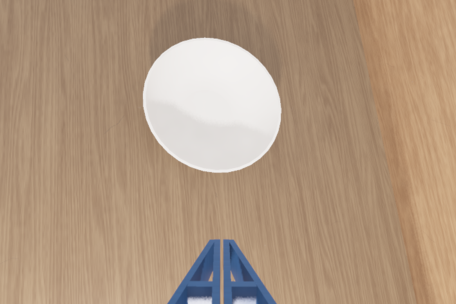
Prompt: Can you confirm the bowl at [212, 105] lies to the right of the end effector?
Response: No.

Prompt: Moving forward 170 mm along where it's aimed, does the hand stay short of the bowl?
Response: Yes.

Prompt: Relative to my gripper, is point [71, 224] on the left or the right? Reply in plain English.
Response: I'd say left.

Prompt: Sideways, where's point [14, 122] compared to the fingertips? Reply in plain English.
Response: I'd say 230 mm left.

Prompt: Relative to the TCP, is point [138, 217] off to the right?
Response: No.

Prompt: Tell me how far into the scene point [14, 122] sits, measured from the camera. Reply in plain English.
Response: Somewhere near 352 mm.

